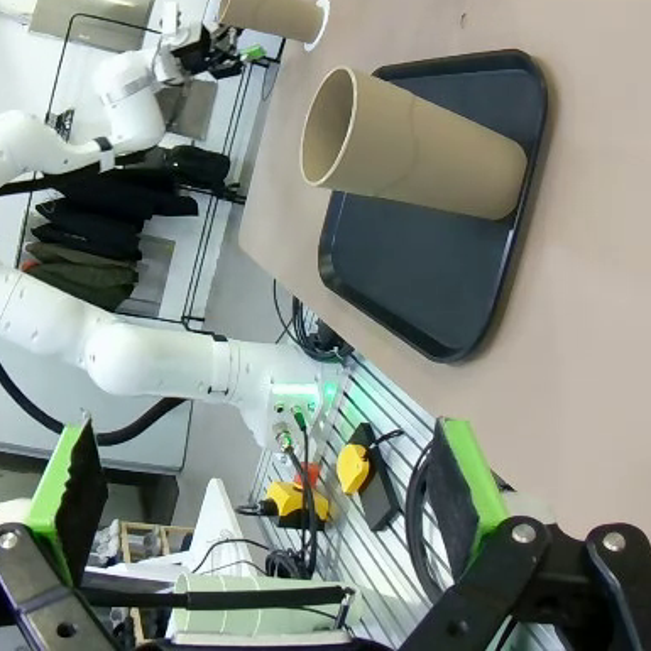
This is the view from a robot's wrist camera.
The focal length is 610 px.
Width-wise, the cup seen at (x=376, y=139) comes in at 73 millimetres.
